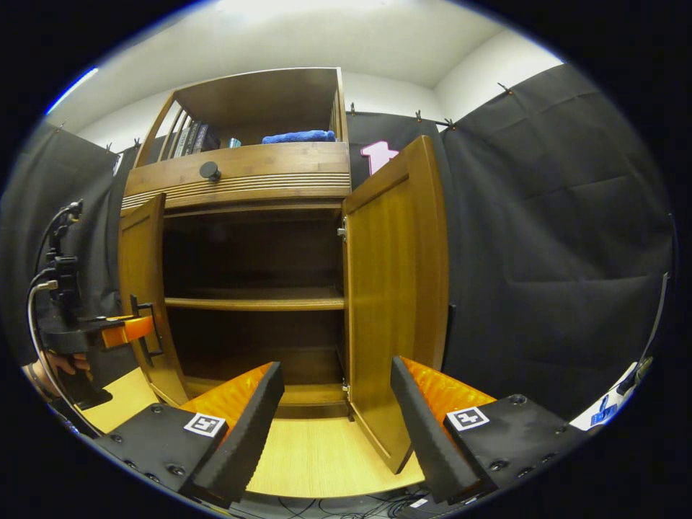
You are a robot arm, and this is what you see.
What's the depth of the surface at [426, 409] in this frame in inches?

3.0 inches.

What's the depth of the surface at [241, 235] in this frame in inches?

31.5 inches.

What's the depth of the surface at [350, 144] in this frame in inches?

39.4 inches.

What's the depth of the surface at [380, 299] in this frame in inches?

11.7 inches.

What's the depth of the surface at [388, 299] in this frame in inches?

10.5 inches.

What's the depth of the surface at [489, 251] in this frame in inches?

35.6 inches.

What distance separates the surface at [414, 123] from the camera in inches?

42.7 inches.

